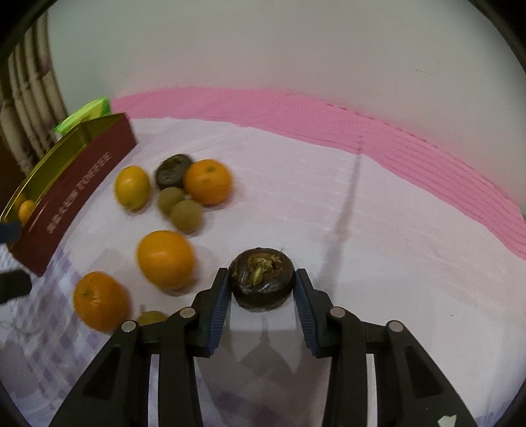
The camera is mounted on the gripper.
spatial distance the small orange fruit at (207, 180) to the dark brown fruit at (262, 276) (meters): 0.084
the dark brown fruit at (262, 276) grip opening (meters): 0.036
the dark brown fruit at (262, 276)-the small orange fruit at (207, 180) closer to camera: dark brown fruit
